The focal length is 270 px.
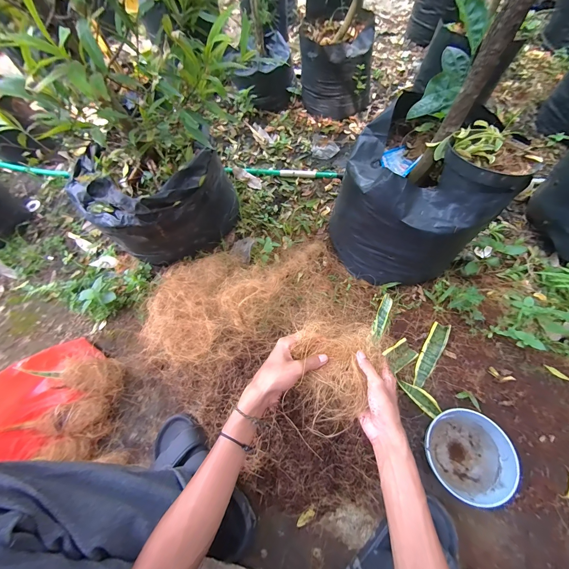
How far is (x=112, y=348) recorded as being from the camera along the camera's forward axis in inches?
27.67

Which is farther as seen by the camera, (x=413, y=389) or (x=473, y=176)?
(x=413, y=389)

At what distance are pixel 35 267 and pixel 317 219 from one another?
0.900m

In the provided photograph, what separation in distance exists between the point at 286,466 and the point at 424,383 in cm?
34.8

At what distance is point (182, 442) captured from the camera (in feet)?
1.772

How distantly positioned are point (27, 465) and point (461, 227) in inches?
29.22

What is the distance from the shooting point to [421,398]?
59.1 cm

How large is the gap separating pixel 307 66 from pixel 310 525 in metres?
1.363

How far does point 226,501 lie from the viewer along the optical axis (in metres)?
0.333

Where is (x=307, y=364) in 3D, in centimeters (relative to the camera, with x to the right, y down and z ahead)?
(3.3, 11.6, 39.2)

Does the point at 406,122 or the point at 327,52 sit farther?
the point at 327,52

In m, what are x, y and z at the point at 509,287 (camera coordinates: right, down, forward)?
(0.596, 0.009, 0.713)

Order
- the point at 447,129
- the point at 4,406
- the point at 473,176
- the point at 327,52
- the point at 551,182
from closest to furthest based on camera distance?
1. the point at 473,176
2. the point at 447,129
3. the point at 4,406
4. the point at 551,182
5. the point at 327,52

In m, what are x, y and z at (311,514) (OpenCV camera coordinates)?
(0.052, 0.445, 0.521)

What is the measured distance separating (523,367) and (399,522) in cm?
51.4

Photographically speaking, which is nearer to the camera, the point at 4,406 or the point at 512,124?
the point at 4,406

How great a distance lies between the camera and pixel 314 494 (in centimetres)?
51.2

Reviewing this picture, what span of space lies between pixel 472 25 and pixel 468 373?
0.665 m

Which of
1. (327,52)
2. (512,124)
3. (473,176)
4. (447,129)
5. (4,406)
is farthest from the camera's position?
(512,124)

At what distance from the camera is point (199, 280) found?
2.262 ft

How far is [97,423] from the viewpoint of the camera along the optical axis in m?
0.577

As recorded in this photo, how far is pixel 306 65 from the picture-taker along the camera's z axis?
1006 millimetres

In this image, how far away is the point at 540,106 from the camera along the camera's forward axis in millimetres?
1069
